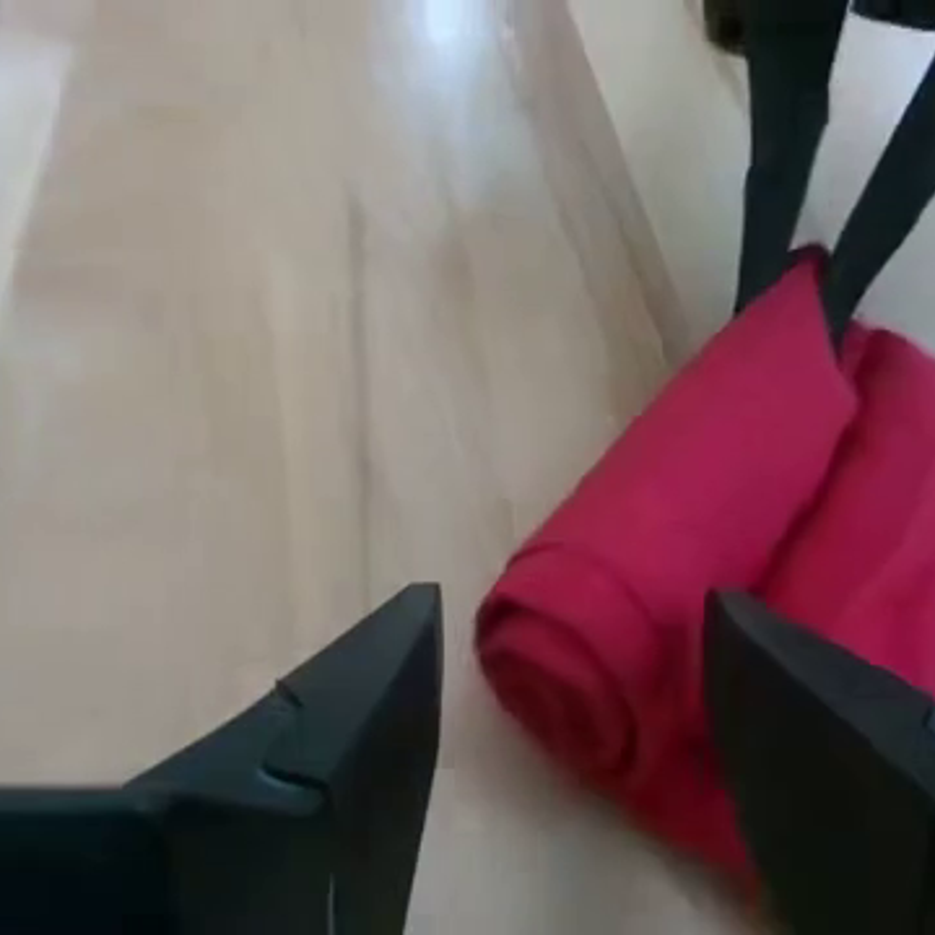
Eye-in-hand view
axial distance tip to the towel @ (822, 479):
4.6 cm
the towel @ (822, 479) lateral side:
right
